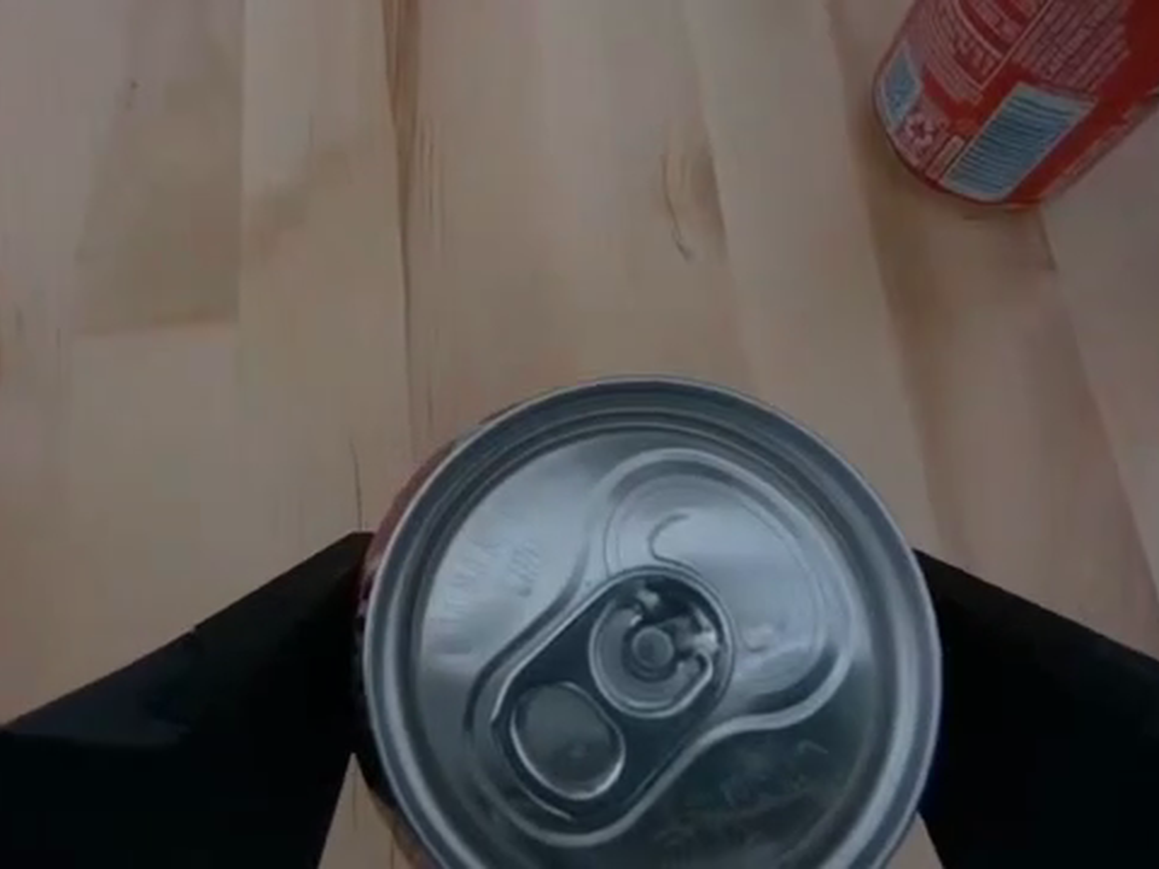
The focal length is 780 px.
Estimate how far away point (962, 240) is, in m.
0.223
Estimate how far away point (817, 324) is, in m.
0.216
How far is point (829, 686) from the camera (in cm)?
7.6
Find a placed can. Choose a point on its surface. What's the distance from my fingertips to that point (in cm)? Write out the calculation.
Where the fingertips would meet: pixel (616, 578), depth ≈ 11.0 cm
Placed can: pixel (653, 652), depth ≈ 7.6 cm
Forward = object depth - fingertip depth = 7.6 - 11.0 = -3.4 cm
Right of the fingertips ≈ 0.1 cm
Down from the fingertips ≈ 0.2 cm
Straight-line distance = √(forward² + right² + down²) = √((-3.4)² + 0.1² + 0.2²) = 3.4 cm
